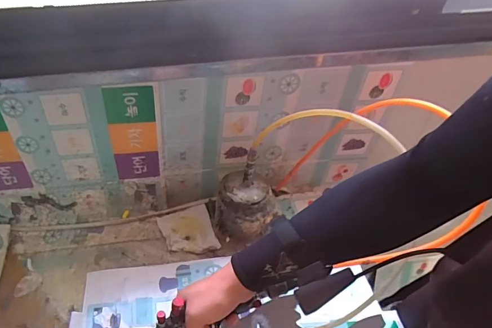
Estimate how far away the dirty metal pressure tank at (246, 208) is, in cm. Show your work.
Opposite edges: (244, 170), (244, 245)
True size ≈ 14.5 cm
Size in the image = 245 - 170 = 75 px
Focal length ≈ 350 px
Depth = focal length × true size / size in the image = 350 × 14.5 / 75 = 67.7 cm
